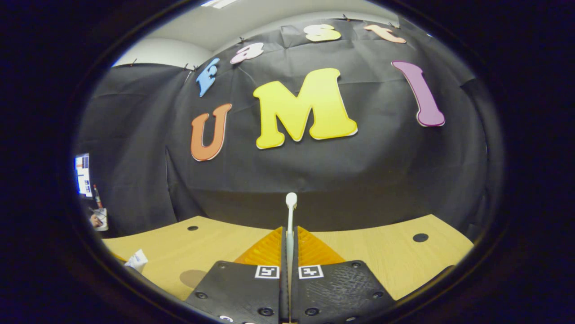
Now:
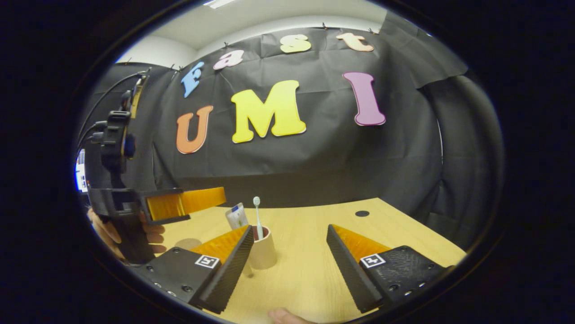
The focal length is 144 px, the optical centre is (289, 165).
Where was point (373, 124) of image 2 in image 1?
[435, 125]
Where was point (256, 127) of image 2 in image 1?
[288, 128]
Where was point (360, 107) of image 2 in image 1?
[420, 102]
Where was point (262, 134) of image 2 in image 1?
[297, 137]
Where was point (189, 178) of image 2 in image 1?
[204, 190]
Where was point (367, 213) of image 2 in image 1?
[426, 236]
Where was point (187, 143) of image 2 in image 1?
[203, 148]
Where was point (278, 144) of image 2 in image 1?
[319, 151]
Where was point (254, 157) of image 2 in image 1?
[285, 168]
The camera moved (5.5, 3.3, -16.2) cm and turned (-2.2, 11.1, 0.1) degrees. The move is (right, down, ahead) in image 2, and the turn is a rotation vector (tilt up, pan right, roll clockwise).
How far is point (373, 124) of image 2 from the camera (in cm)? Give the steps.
Same point in image 1: (435, 125)
Lens distortion: too large to triangulate
Depth by eye ≈ 48.5 cm
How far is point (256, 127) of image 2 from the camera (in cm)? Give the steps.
Same point in image 1: (288, 128)
Lens distortion: too large to triangulate
Depth by eye ≈ 61.0 cm
